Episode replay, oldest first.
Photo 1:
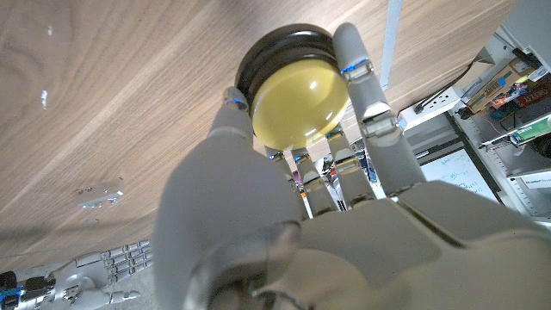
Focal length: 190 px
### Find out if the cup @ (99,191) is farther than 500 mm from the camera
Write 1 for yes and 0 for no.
0

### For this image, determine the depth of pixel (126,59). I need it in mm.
189 mm

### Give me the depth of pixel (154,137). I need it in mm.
306 mm

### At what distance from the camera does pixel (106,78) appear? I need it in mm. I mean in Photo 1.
198 mm

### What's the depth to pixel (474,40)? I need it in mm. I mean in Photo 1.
381 mm

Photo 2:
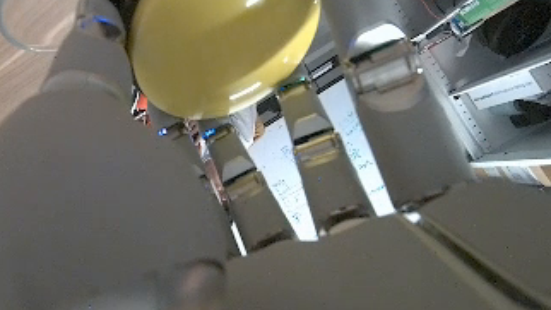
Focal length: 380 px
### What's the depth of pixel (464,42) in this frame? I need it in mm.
2125 mm

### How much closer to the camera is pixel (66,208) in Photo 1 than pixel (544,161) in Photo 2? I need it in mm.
1400 mm

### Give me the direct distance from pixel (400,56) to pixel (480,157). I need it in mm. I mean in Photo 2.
2258 mm

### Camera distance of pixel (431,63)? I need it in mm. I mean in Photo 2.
2164 mm

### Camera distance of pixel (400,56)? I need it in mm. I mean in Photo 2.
100 mm

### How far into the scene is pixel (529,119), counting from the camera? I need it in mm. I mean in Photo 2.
2115 mm

